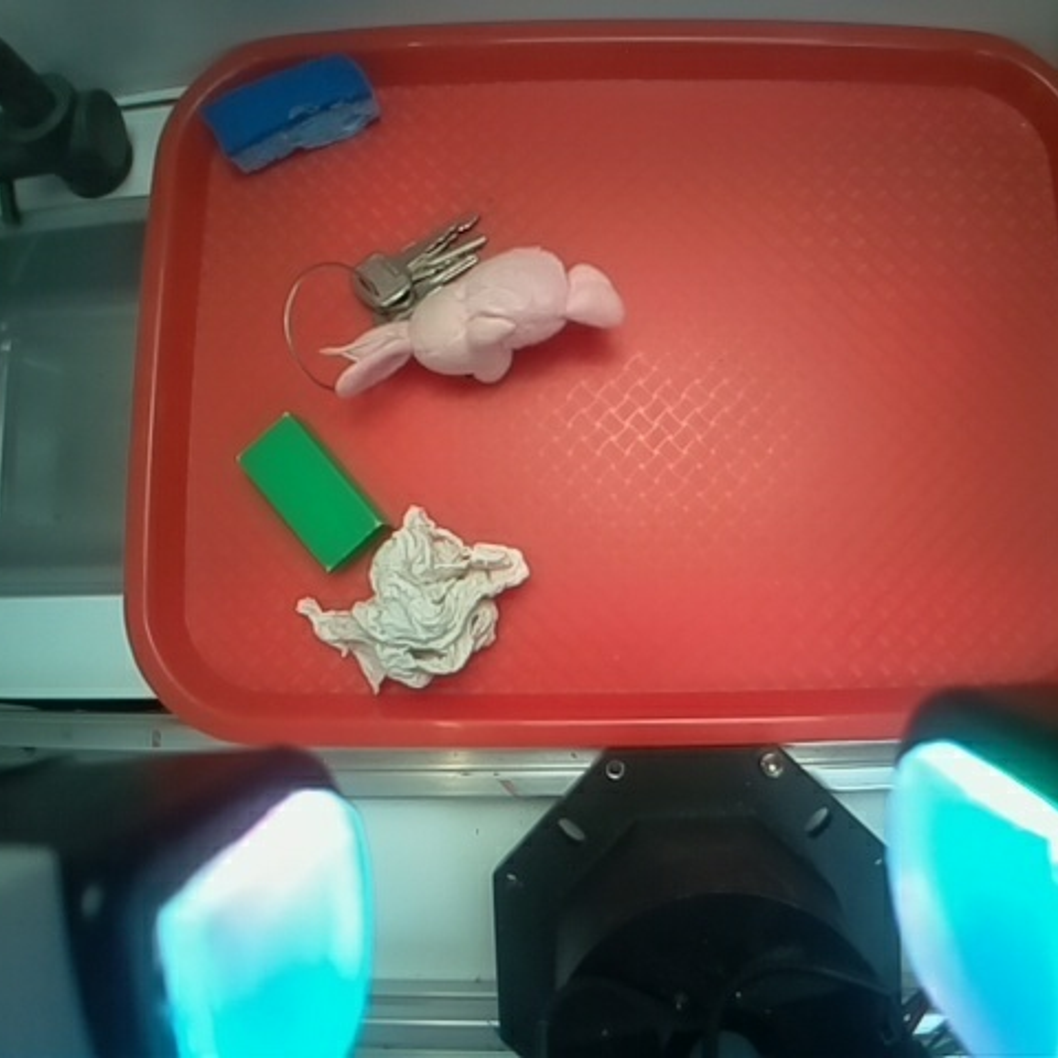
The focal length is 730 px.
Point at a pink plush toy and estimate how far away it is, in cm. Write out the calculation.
Pixel: (486, 318)
Edge pixels: (338, 391), (598, 271)
Apparent size = √((598 - 338)² + (391 - 271)²) = 286 px
Real size ≈ 11.6 cm
Depth = focal length · real size / apparent size = 730 · 11.6 / 286 = 29.6 cm
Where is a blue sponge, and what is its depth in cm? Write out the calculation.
Pixel: (294, 104)
Edge pixels: (276, 70), (304, 149)
Apparent size = √((304 - 276)² + (149 - 70)²) = 84 px
Real size ≈ 3.6 cm
Depth = focal length · real size / apparent size = 730 · 3.6 / 84 = 31.3 cm
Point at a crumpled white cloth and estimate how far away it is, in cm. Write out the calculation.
Pixel: (419, 600)
Edge pixels: (352, 658), (487, 545)
Apparent size = √((487 - 352)² + (658 - 545)²) = 176 px
Real size ≈ 7.2 cm
Depth = focal length · real size / apparent size = 730 · 7.2 / 176 = 29.9 cm
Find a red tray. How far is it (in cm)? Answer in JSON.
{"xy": [893, 331], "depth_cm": 31.2}
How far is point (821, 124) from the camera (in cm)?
31.9
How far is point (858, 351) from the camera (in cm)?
31.1
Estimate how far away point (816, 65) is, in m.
0.317
